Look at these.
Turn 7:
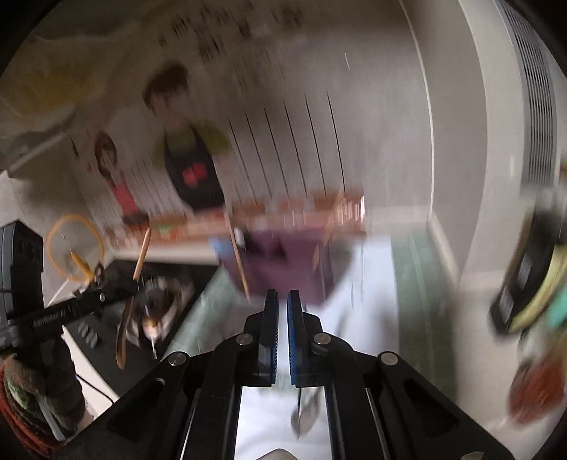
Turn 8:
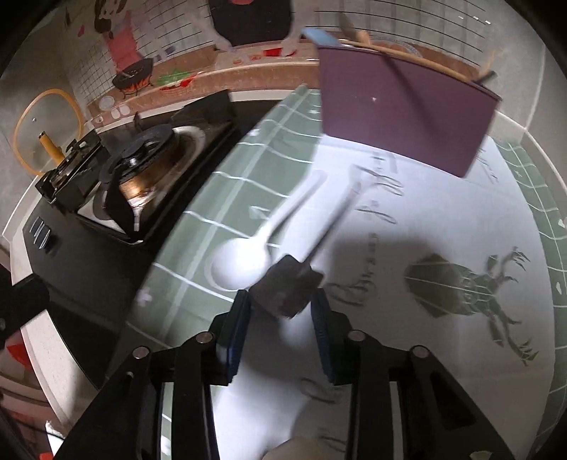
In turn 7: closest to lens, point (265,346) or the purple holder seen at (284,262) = Point (265,346).
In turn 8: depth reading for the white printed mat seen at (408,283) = 0.12 m.
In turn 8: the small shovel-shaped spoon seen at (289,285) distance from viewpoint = 0.13 m.
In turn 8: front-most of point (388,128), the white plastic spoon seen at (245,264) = The white plastic spoon seen at (245,264).
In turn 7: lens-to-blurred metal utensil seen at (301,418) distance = 0.21 m.
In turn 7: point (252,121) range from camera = 0.39 m.
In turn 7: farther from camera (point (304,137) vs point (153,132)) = Point (153,132).
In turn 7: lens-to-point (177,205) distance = 0.59 m.
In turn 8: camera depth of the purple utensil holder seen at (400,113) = 0.16 m.
